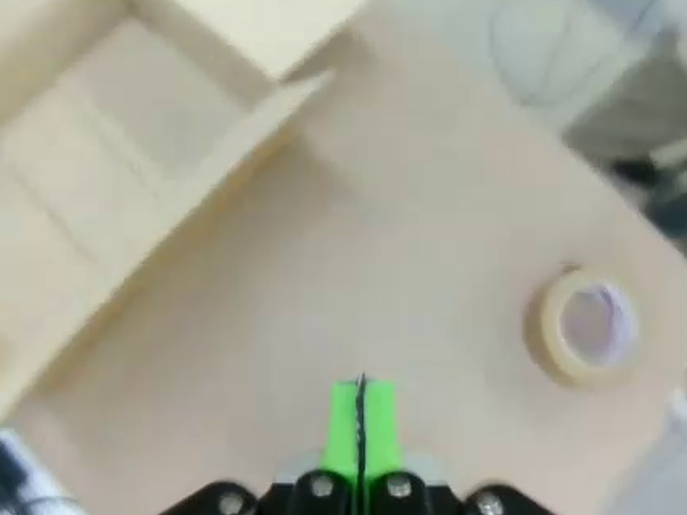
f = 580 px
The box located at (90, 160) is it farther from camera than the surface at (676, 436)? No
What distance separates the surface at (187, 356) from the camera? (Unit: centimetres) 52.0
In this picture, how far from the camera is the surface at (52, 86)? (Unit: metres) 0.578
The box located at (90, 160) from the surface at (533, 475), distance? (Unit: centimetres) 53.6
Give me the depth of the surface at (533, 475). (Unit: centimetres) 50.7
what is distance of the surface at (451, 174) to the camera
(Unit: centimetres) 56.7
